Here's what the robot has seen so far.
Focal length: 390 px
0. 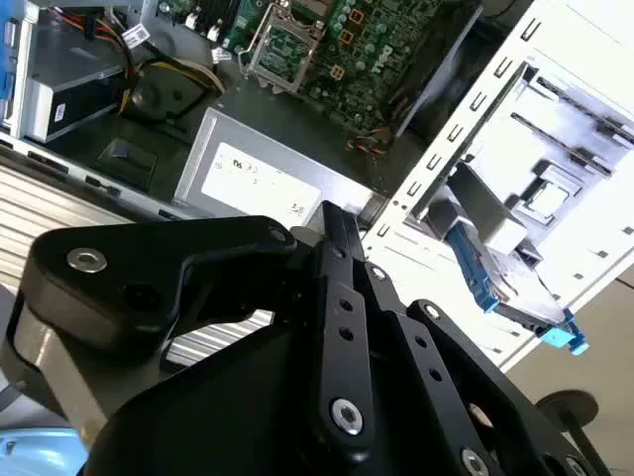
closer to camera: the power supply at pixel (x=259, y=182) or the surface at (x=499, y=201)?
The power supply at pixel (x=259, y=182), by the look of it.
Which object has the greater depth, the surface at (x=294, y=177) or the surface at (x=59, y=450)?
Farther: the surface at (x=59, y=450)
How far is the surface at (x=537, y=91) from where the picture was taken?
Roughly 38.6cm from the viewpoint.
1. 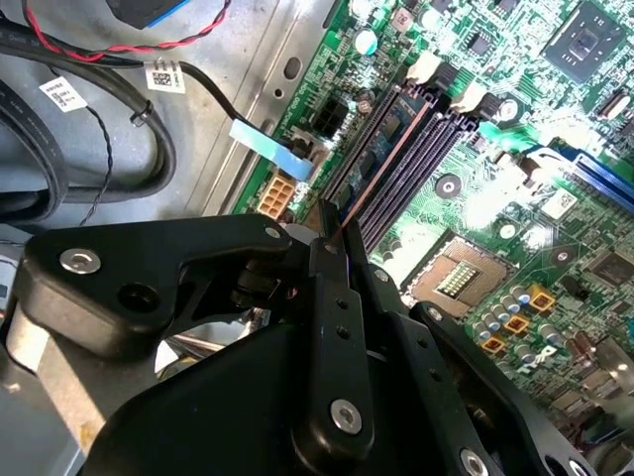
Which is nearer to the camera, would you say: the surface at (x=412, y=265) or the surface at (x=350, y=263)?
It's the surface at (x=350, y=263).
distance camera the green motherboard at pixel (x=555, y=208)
Close to 18.5cm.
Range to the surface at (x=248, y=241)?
Estimated at 10.0cm.
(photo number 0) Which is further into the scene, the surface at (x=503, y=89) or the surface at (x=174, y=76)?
The surface at (x=174, y=76) is deeper.
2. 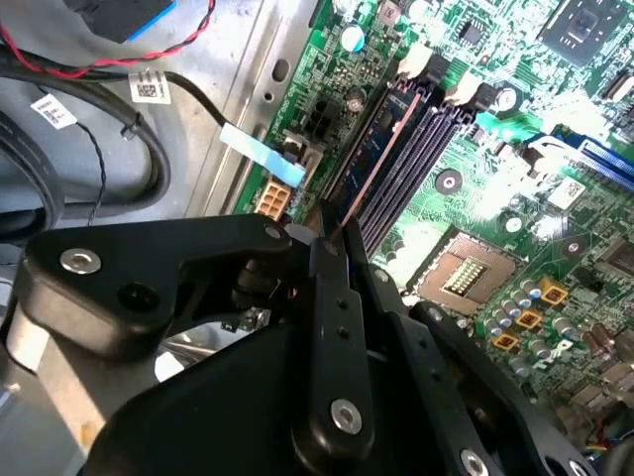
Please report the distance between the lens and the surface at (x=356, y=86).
15.3cm or so.
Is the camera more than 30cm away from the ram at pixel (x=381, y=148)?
nope
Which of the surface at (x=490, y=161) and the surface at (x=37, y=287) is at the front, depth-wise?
That's the surface at (x=37, y=287).
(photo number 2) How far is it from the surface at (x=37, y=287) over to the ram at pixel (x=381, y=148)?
~12.9cm
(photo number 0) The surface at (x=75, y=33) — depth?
About 34.3cm.
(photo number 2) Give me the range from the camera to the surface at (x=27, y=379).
Estimated at 7.1cm.
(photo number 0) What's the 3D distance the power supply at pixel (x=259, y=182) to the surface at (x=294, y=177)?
Estimated: 2.6cm.
